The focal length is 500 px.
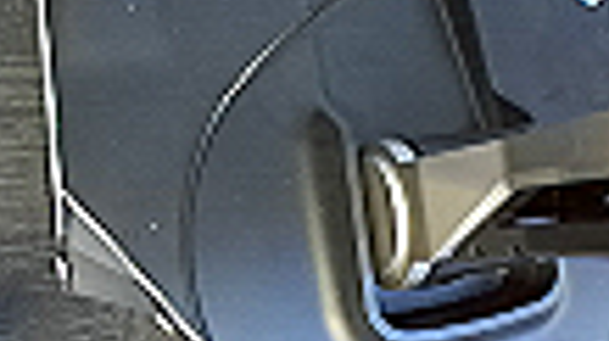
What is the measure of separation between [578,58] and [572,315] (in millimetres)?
305

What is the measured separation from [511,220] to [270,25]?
287 mm

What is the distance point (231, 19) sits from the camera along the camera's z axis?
0.472 meters

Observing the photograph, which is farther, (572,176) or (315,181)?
(315,181)

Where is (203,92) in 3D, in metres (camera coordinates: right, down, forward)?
(-0.085, -0.066, 0.446)

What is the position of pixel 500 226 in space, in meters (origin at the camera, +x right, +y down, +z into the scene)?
(0.127, 0.036, 0.314)

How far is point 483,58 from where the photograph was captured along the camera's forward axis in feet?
1.791

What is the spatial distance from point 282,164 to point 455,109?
0.719ft

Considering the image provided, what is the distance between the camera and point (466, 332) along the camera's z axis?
0.426 meters

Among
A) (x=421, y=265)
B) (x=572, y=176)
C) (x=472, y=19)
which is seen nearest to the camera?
(x=572, y=176)

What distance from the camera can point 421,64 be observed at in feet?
1.823

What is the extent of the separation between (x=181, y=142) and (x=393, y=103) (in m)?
0.224

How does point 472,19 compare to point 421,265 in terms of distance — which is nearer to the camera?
point 421,265

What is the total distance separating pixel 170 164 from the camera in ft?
1.381

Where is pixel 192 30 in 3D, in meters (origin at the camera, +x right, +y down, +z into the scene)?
(-0.096, -0.121, 0.458)

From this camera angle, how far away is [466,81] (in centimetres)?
56.1

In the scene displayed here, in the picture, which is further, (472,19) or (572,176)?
(472,19)

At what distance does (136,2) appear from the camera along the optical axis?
0.446 metres

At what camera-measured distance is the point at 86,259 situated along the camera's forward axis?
419 millimetres

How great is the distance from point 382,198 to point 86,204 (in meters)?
0.229

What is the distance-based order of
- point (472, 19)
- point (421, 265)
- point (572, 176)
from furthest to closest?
point (472, 19), point (421, 265), point (572, 176)

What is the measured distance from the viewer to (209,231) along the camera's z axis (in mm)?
414

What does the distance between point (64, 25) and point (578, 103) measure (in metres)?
0.532
